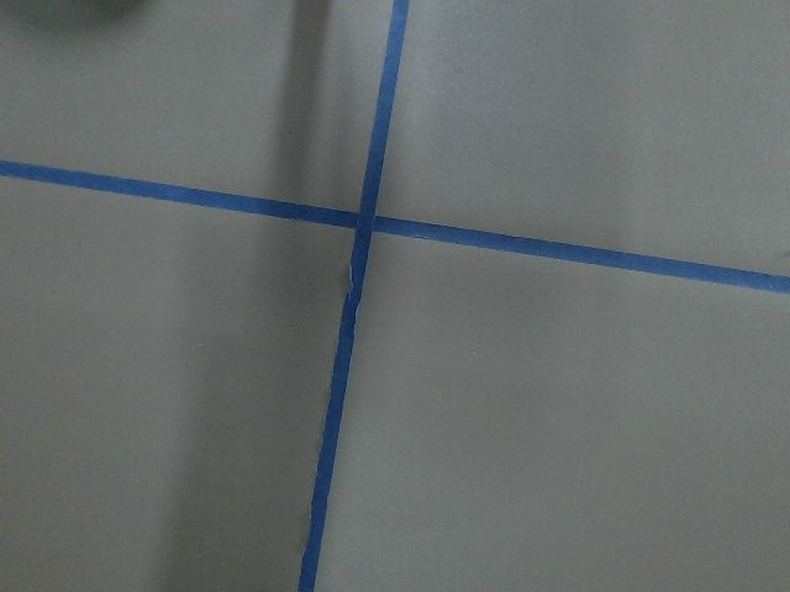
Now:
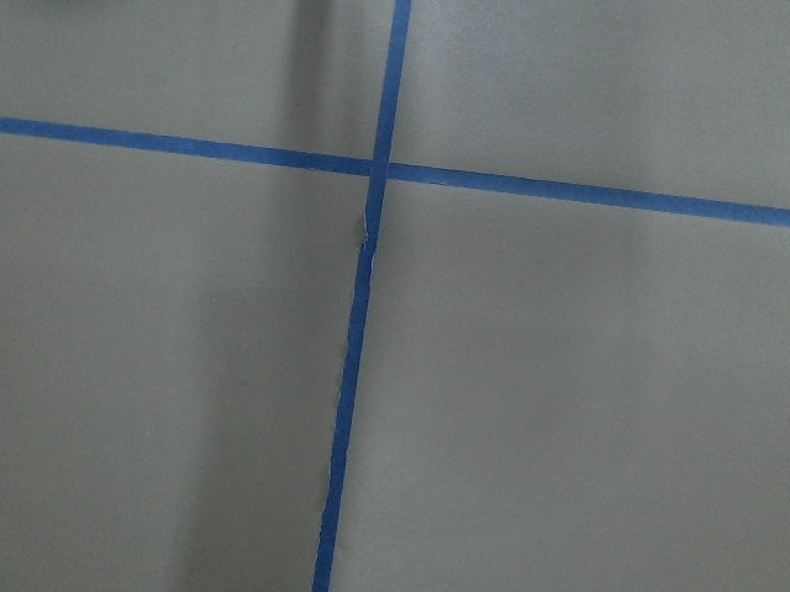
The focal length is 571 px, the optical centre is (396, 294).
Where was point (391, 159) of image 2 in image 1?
[377, 213]
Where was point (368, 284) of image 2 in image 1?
[352, 333]
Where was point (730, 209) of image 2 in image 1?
[697, 269]
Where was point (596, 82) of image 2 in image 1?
[574, 145]
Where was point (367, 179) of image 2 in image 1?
[353, 231]
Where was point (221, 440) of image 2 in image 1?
[204, 483]
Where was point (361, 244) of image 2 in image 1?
[346, 294]
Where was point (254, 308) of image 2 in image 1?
[240, 354]
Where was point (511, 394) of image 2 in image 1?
[488, 442]
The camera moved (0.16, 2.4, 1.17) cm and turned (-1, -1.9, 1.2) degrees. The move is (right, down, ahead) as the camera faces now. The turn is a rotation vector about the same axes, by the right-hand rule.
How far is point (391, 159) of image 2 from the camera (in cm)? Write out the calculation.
In image 1: (377, 213)
Lens distortion: small
Corrected for the turn = (377, 213) rotated by (1, 1.9, -1.2) degrees = (394, 203)
Disparity in y = 203 - 159 = 44 px
Pixels from centre = 203 - 294 = -91 px
Depth = (focal length × move down - pixels from centre × move ahead) / disparity = (571 × 2.4 - (-91) × 1.17) / 44 = (1370.4 - (-106.47)) / 44 = 1476.87 / 44 = 33.6 cm
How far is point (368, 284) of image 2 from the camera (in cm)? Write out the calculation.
In image 1: (352, 333)
Lens distortion: small
Corrected for the turn = (352, 333) rotated by (1, 1.9, -1.2) degrees = (372, 324)
Disparity in y = 324 - 284 = 40 px
Pixels from centre = 324 - 294 = 30 px
Depth = (focal length × move down - pixels from centre × move ahead) / disparity = (571 × 2.4 - 30 × 1.17) / 40 = (1370.4 - 35.1) / 40 = 1335.3 / 40 = 33.4 cm
